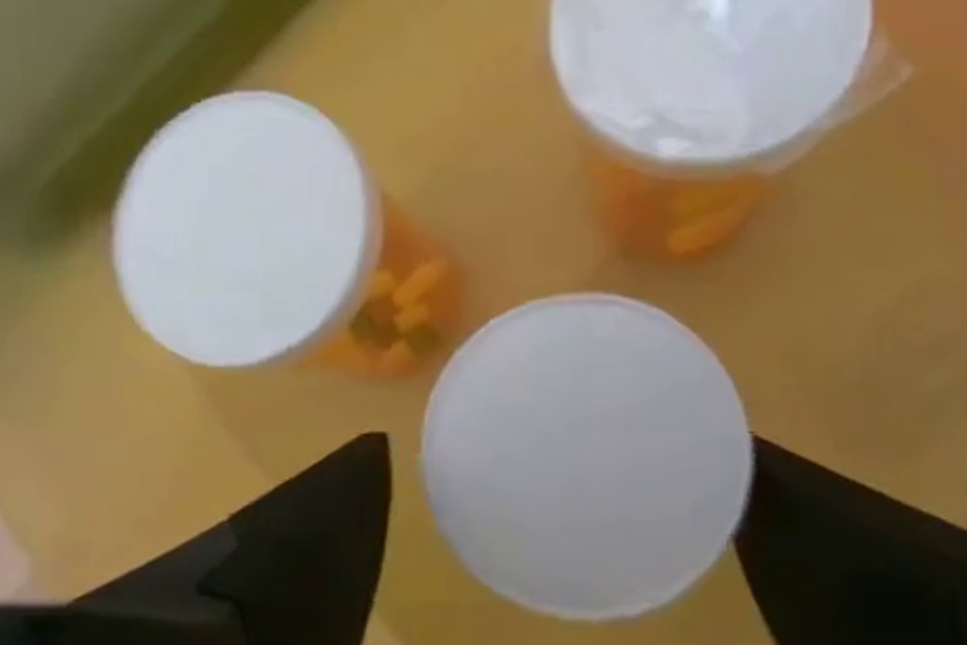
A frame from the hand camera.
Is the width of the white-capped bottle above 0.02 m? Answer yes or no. yes
